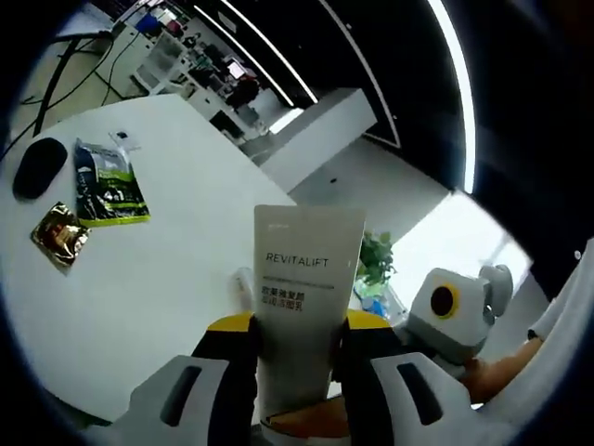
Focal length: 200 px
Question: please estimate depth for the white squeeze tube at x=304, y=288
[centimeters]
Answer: The depth is 8.4 cm.

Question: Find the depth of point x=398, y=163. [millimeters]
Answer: It's roughly 3086 mm from the lens.

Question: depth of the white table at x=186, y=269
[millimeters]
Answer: 224 mm or so.

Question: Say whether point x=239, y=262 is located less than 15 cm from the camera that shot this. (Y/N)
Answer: N

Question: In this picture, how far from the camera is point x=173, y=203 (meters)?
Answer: Roughly 0.283 m.

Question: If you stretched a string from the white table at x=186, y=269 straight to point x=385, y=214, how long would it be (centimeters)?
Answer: The distance is about 289.8 cm.

